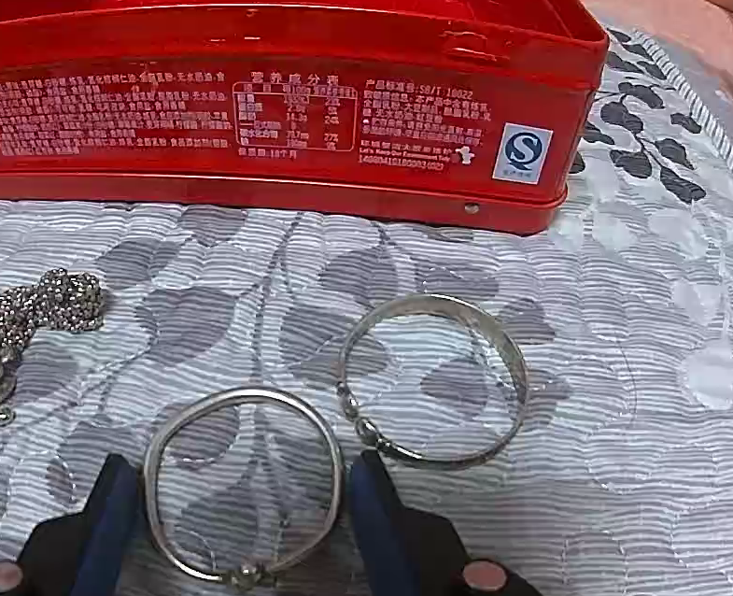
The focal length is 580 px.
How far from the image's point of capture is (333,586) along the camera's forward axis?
0.107m

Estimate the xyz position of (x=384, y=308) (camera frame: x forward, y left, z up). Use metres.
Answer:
(0.157, -0.005, -0.003)

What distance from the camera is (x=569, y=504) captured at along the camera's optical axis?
4.88 inches

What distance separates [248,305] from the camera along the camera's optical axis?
0.152 metres

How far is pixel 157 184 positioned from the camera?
0.170 meters

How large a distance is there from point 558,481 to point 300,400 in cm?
6.6

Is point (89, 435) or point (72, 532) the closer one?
point (72, 532)

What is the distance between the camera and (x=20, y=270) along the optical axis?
0.501 ft

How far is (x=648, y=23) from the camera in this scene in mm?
584

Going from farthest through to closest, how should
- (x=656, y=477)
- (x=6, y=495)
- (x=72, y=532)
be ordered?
(x=656, y=477), (x=6, y=495), (x=72, y=532)

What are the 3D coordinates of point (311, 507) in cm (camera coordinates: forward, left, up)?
(11.7, 1.1, -4.5)

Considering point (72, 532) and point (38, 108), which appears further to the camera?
point (38, 108)

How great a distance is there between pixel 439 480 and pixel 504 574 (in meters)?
0.051

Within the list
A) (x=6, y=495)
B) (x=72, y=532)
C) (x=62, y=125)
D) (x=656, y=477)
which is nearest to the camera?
(x=72, y=532)

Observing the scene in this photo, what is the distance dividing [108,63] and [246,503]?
12.0cm

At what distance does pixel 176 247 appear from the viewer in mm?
164

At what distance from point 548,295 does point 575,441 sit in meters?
0.047

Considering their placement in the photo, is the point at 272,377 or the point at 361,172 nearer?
the point at 272,377

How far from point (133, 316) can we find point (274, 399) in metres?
0.047

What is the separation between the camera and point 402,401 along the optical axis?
0.138 m

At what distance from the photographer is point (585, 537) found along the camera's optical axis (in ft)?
0.389

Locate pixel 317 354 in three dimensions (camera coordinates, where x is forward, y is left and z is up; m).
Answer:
(0.144, 0.012, -0.014)
